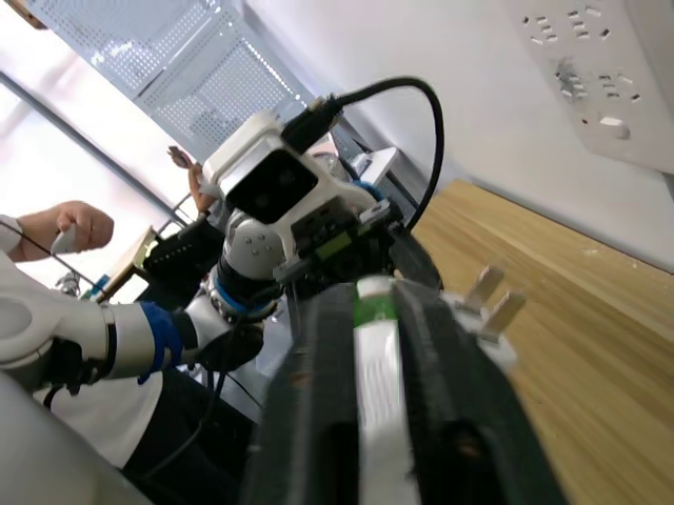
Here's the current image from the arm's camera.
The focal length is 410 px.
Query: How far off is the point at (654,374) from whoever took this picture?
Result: The point at (654,374) sits about 0.317 m away.
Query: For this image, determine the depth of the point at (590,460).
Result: Roughly 0.311 m.
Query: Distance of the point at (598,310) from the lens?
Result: It's 0.382 m away.
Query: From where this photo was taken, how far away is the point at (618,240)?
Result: It's roughly 0.425 m from the lens.
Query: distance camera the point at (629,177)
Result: Approximately 0.339 m.
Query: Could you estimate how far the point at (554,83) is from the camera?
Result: I'd say 0.265 m.
